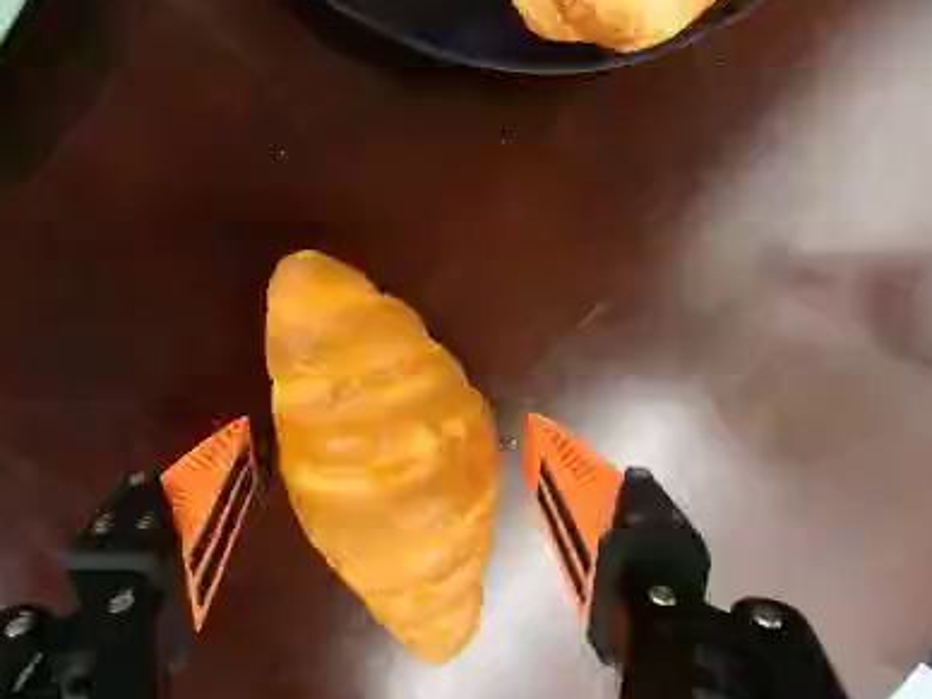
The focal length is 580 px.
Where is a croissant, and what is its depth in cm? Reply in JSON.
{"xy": [390, 447], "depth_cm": 16.0}
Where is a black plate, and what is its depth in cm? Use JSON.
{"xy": [457, 15], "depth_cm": 17.5}
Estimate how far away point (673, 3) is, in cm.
14.5
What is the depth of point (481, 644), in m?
0.23
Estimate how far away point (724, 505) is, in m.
0.24
